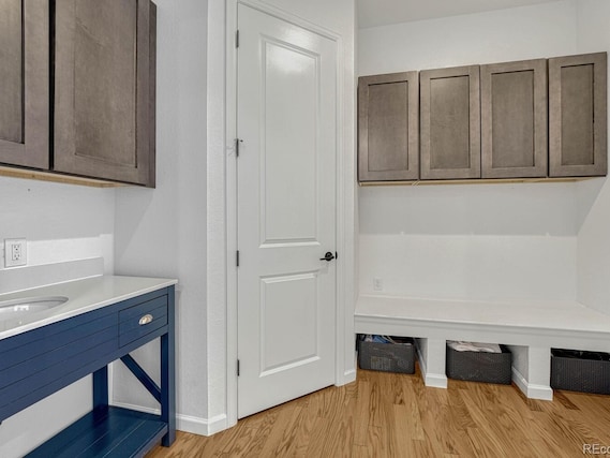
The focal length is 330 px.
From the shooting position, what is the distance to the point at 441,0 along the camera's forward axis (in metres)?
2.63

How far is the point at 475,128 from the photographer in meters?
2.47

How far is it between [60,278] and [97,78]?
980mm

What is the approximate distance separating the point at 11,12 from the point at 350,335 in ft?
7.71

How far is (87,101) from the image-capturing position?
146 centimetres

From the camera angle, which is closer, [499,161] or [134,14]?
[134,14]

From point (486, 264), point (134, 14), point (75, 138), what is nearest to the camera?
point (75, 138)

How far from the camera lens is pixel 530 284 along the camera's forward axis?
2761 millimetres

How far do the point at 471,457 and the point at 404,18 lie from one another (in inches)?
125

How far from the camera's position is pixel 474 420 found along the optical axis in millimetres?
1938

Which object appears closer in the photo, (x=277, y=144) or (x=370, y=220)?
(x=277, y=144)

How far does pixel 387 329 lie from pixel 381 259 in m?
0.78

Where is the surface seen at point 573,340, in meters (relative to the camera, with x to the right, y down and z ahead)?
(1.73, 0.72, 2.14)

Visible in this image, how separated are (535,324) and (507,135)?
134 cm

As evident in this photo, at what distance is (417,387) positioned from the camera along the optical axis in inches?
91.9

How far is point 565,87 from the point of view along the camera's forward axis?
7.70 feet

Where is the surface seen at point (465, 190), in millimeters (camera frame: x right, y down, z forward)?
(1379, -331, 2844)

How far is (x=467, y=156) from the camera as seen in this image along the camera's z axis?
249 cm

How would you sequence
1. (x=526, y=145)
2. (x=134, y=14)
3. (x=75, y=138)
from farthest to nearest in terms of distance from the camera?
(x=526, y=145) → (x=134, y=14) → (x=75, y=138)

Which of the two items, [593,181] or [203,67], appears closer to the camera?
[203,67]

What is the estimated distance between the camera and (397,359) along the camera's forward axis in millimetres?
2558

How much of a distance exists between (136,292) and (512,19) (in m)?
3.41

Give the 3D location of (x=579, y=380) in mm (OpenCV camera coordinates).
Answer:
(1860, 1024, 2238)
